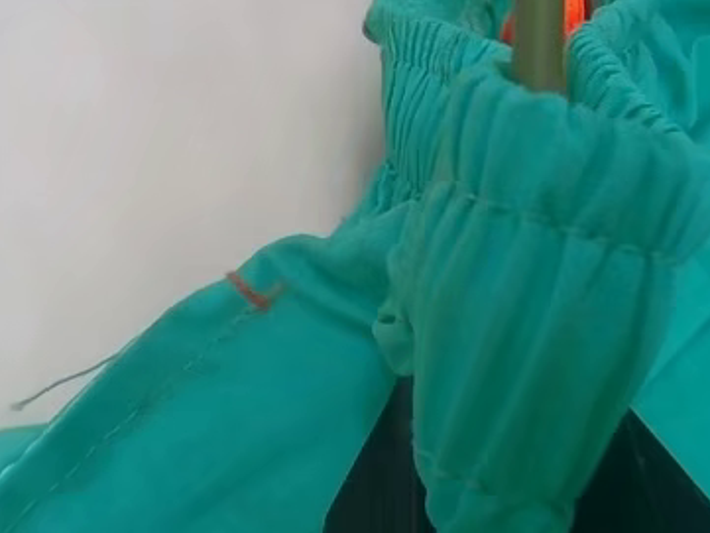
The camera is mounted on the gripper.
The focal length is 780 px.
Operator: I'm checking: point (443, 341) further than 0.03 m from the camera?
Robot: yes
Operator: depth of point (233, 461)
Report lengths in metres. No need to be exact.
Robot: approximately 0.10 m
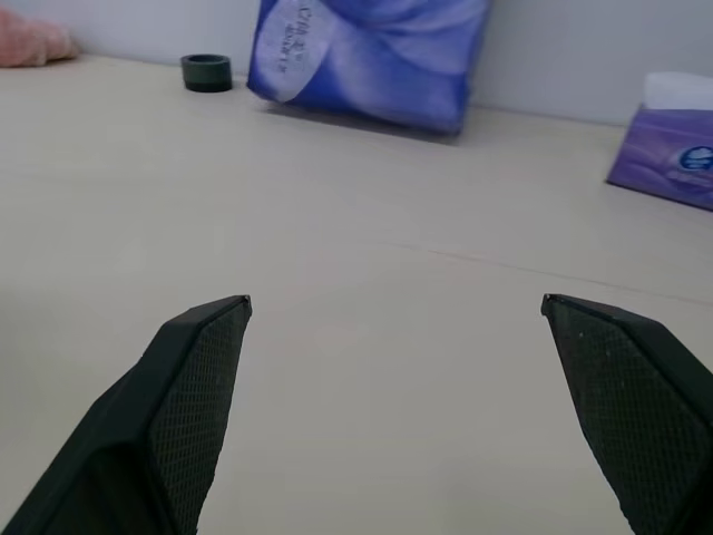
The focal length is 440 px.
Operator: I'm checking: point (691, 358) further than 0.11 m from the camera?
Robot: no
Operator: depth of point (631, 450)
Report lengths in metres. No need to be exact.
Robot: approximately 0.07 m
